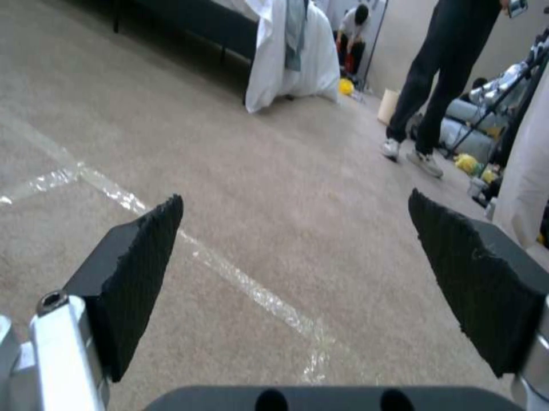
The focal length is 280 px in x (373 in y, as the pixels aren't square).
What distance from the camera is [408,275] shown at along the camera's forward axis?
33.20 inches

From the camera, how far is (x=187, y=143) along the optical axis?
3.203 feet

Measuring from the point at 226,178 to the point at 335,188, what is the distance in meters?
0.481

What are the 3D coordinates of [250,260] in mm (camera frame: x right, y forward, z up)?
(-58, 650, -92)

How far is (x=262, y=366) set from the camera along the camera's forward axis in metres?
0.468

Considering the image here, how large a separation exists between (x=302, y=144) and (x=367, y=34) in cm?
401.9

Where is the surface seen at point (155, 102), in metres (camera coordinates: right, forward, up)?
(-0.496, 1.154, 0.328)

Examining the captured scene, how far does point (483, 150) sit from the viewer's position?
9.481 ft

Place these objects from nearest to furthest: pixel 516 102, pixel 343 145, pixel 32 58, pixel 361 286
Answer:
pixel 361 286, pixel 32 58, pixel 343 145, pixel 516 102

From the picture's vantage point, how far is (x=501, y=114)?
2.883 meters

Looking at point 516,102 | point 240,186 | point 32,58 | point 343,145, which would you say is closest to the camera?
point 240,186

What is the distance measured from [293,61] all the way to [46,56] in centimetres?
121.9

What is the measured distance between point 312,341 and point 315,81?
2.271 meters

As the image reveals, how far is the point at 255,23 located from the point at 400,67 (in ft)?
13.483

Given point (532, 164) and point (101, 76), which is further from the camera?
point (101, 76)

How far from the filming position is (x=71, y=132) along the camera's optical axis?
0.774 meters

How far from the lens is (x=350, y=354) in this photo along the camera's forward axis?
550mm

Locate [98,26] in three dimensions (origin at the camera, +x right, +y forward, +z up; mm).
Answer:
(-1107, 1728, 849)

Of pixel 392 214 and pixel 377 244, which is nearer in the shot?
pixel 377 244

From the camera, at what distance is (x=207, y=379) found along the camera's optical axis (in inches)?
16.59

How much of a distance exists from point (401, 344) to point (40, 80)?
1.251 metres

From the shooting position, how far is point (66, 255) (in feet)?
1.612
